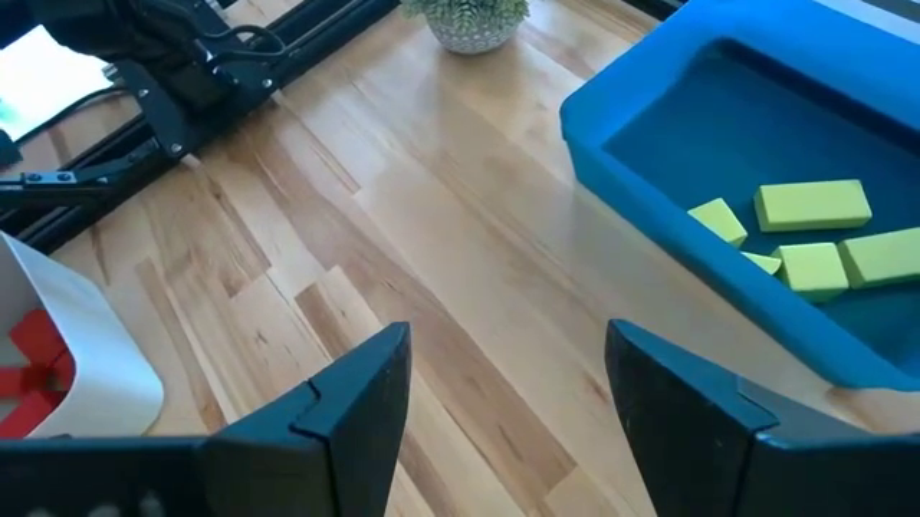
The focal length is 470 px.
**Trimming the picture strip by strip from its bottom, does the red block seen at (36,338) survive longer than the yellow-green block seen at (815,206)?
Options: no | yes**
no

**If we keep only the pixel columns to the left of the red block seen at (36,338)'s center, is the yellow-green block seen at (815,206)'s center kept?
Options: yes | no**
no

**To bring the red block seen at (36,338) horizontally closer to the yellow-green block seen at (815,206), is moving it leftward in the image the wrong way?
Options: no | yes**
yes

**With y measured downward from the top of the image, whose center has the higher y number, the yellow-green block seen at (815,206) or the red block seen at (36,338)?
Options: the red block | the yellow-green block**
the red block

